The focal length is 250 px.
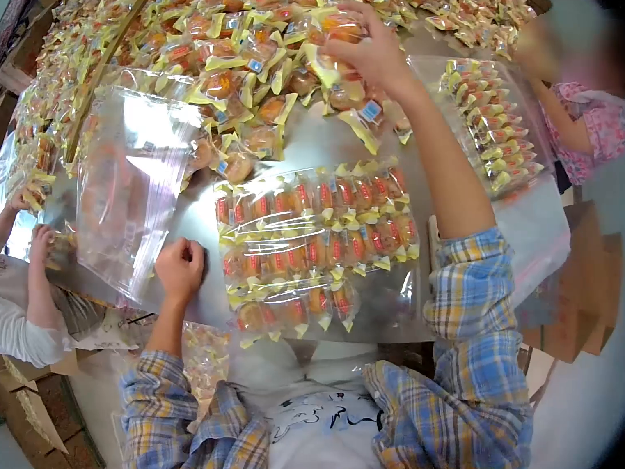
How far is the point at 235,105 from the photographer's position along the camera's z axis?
0.418m

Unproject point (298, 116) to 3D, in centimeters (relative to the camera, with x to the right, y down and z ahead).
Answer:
(-2.5, -24.5, 48.6)

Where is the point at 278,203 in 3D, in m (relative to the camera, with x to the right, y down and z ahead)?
(-0.055, -0.051, 0.411)

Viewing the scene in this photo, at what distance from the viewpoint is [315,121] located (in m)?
0.494

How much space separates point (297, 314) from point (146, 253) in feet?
1.045

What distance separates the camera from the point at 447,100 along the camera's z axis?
0.527 meters

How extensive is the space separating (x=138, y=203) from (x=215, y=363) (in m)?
0.984

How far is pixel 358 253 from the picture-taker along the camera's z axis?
1.347 ft

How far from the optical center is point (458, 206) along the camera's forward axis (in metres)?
0.253

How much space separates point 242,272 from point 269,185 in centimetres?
15.1

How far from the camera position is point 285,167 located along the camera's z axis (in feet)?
1.640

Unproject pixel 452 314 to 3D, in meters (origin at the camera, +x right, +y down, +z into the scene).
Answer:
(0.159, 0.089, 0.242)

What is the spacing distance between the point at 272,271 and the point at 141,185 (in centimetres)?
29.1

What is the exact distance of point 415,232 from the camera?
1.359 feet

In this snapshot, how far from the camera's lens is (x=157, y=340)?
1.084 feet

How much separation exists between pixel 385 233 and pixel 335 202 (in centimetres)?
9.9

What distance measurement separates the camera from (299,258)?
403 mm

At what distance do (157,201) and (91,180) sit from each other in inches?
6.37
